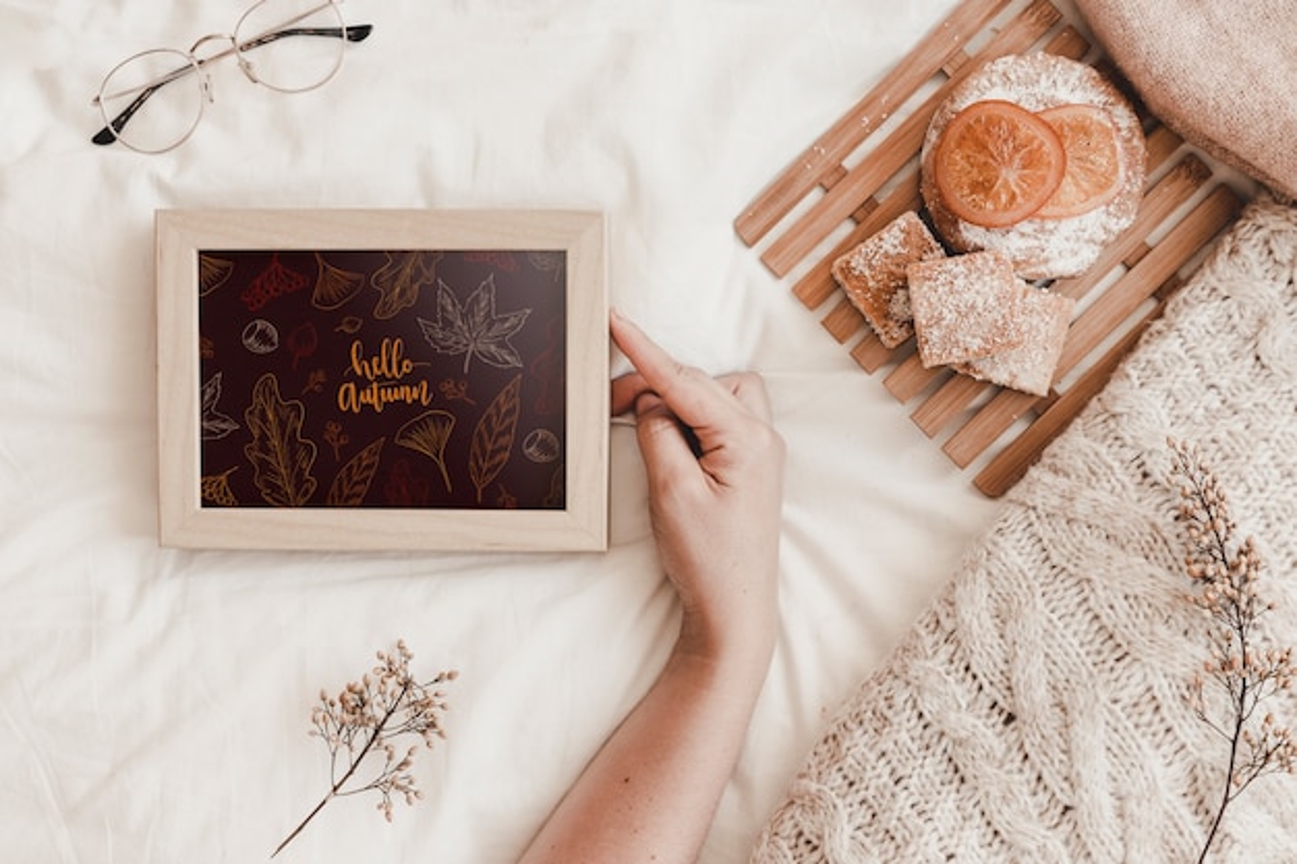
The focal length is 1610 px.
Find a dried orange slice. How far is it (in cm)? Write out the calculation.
Pixel: (997, 164)
Edges: (937, 185), (1061, 141)
Size in the image = sqrt((1061 - 937)**2 + (185 - 141)**2) = 132 px
Actual size ~ 6.1 cm
Depth = focal length * actual size / size in the image = 1610 * 6.1 / 132 = 74.4 cm
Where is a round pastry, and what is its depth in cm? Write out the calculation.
Pixel: (1065, 208)
Edges: (1030, 54), (1051, 276)
Size in the image = sqrt((1051 - 1030)**2 + (276 - 54)**2) = 223 px
Actual size ~ 10.6 cm
Depth = focal length * actual size / size in the image = 1610 * 10.6 / 223 = 76.5 cm
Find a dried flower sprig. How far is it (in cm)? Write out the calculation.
Pixel: (378, 732)
Edges: (272, 856), (413, 655)
Size in the image = sqrt((413 - 272)**2 + (856 - 655)**2) = 246 px
Actual size ~ 12.0 cm
Depth = focal length * actual size / size in the image = 1610 * 12.0 / 246 = 78.5 cm
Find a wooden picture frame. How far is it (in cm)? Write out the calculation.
Pixel: (384, 380)
Edges: (160, 371), (608, 388)
Size in the image = sqrt((608 - 160)**2 + (388 - 371)**2) = 448 px
Actual size ~ 21.2 cm
Depth = focal length * actual size / size in the image = 1610 * 21.2 / 448 = 76.2 cm
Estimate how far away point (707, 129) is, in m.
0.79
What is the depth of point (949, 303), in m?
0.75
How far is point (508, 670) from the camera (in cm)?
79.1
